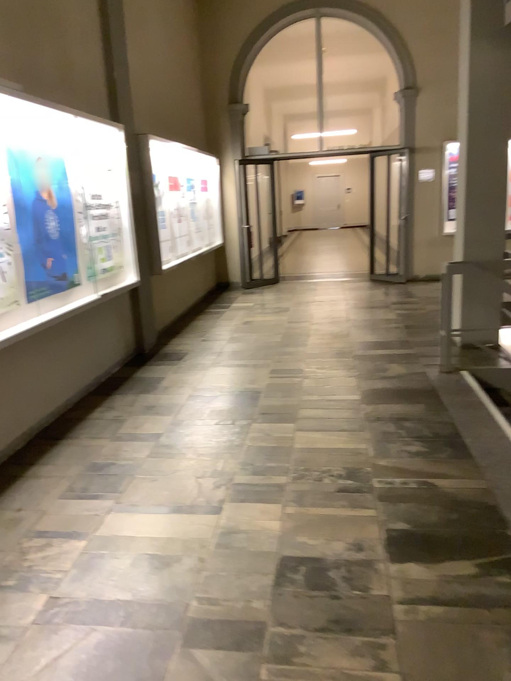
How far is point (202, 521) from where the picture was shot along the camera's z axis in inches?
106

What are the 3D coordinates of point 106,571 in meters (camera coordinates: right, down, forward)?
(-0.62, 1.00, 2.36)

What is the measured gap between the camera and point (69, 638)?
201cm

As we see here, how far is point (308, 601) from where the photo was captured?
2.14m

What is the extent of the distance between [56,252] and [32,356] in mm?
816

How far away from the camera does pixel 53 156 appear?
4.14 m

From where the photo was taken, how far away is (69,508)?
2879mm

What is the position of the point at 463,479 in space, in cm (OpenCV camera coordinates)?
(110, 77, 299)

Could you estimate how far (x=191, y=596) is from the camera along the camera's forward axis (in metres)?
2.19

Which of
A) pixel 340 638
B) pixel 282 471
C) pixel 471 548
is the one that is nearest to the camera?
pixel 340 638

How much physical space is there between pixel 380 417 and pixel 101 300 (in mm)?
2578

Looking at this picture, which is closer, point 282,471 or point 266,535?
point 266,535

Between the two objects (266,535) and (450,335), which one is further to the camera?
(450,335)

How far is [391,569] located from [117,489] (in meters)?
1.50

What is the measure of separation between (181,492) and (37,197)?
2314 mm

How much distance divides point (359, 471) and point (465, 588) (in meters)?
1.01

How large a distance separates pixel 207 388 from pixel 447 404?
1.85 meters

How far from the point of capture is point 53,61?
14.1ft

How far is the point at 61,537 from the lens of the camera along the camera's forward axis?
8.63ft

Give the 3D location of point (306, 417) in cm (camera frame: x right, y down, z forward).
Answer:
(36, 58, 390)

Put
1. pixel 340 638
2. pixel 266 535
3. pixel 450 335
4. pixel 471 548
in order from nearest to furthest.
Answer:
pixel 340 638, pixel 471 548, pixel 266 535, pixel 450 335

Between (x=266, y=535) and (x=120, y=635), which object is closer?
(x=120, y=635)

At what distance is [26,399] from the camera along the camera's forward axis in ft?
12.5
